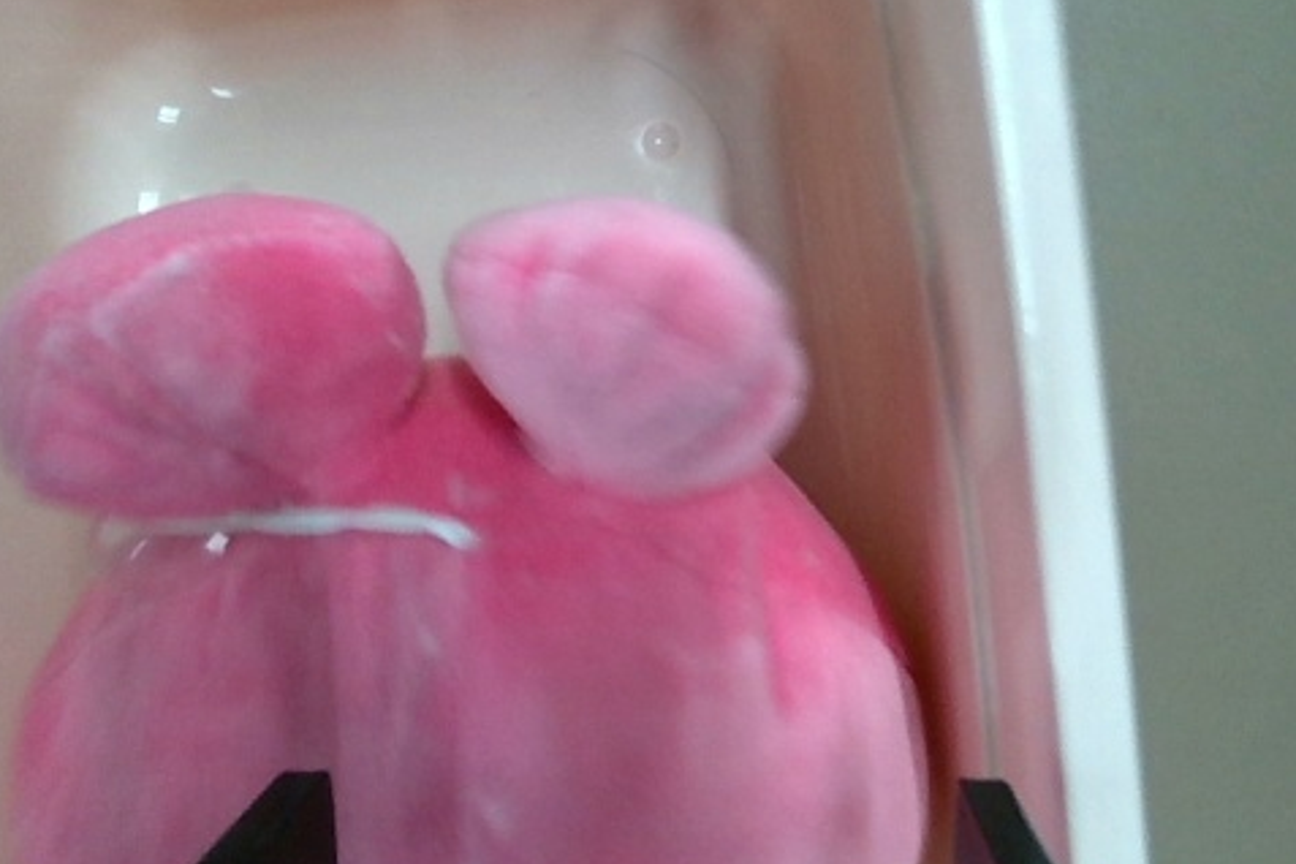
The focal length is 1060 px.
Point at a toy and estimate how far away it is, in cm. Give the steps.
Position in the image: (517, 588)
Opposite edges: (63, 633), (889, 633)
Span in the image = 889 - 63 = 826 px
Real span ≈ 15.6 cm
Distance = focal length · real span / span in the image = 1060 · 15.6 / 826 = 20.0 cm
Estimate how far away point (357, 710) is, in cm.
18.6
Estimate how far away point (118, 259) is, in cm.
17.5
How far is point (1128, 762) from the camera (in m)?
0.164
